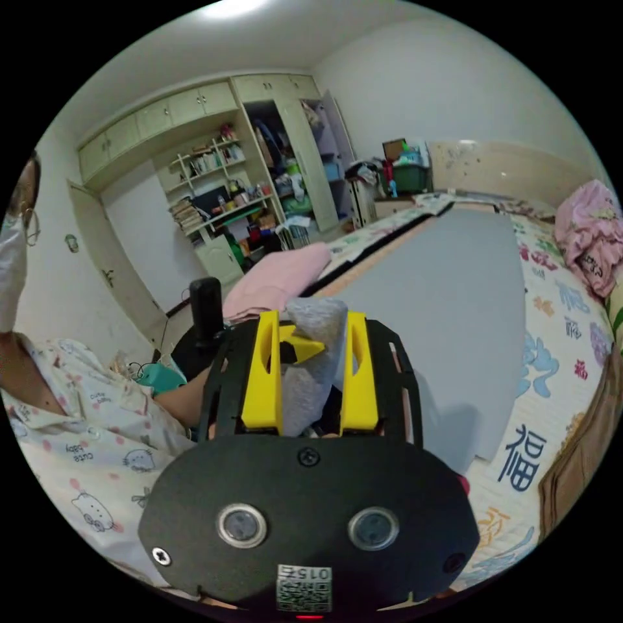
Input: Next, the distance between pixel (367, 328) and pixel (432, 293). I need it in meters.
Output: 0.36 m.
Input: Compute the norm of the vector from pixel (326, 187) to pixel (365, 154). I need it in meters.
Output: 0.79 m.
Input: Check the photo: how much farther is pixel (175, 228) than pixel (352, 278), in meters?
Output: 1.60 m.
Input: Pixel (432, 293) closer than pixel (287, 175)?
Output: Yes.
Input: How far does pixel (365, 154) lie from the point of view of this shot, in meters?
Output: 2.04 m.
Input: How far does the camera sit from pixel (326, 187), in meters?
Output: 2.43 m.
